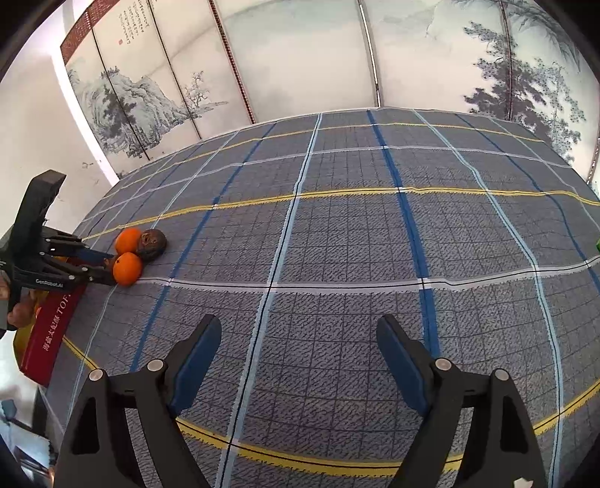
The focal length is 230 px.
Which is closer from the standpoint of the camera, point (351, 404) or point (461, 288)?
point (351, 404)

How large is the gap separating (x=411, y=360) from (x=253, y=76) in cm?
93.6

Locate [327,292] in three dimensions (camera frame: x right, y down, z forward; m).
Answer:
(0.019, 0.024, 0.147)

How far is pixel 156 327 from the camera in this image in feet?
0.52

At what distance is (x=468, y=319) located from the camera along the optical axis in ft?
0.35

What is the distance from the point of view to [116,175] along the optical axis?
1.37 metres

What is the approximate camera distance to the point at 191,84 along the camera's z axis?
0.80 meters

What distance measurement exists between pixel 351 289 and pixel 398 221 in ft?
0.24

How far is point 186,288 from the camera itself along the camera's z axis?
17.9 cm

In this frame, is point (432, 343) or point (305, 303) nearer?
point (432, 343)

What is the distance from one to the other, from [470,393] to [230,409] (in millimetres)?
120

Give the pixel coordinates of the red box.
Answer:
(53, 330)

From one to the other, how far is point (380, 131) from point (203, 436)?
41.4cm

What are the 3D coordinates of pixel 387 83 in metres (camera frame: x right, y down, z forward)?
(0.303, -0.581, 0.579)

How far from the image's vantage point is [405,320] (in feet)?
0.39

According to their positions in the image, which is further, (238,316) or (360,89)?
(360,89)

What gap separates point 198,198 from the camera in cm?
28.7

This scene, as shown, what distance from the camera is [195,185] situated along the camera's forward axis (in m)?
0.32
